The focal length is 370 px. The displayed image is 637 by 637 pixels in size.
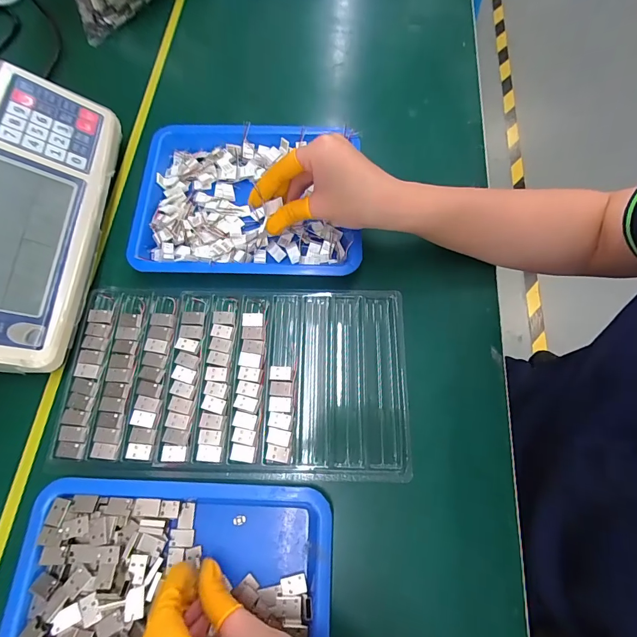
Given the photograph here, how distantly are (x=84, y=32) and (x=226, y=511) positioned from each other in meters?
0.603

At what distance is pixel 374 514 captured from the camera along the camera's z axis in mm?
296

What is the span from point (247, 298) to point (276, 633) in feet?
0.808

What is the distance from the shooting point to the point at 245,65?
1.806ft

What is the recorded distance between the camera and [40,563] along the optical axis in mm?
259

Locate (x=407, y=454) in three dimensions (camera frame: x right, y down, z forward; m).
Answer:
(0.073, 0.112, 0.306)

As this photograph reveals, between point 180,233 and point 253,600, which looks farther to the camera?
point 180,233

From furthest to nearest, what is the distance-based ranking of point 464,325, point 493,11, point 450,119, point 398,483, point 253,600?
point 493,11, point 450,119, point 464,325, point 398,483, point 253,600

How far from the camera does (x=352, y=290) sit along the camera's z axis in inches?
13.91

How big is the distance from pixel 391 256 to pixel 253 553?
0.924 ft

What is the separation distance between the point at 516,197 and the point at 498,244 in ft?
0.150

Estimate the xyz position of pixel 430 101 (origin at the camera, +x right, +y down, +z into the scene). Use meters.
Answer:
(0.133, -0.257, 0.443)

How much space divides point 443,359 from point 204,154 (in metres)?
0.325

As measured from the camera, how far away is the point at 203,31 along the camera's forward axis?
0.551 meters

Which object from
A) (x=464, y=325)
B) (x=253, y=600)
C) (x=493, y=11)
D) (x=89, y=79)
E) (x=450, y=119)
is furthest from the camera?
(x=493, y=11)

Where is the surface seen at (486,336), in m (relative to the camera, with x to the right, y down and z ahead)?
(0.153, 0.016, 0.340)

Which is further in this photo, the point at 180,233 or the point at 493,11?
the point at 493,11

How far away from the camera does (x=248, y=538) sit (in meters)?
0.284

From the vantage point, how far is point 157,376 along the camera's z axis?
320 mm

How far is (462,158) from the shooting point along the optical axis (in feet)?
1.364

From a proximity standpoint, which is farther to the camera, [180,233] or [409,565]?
[180,233]

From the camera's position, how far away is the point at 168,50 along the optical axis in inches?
21.59

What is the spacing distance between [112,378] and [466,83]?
506 millimetres
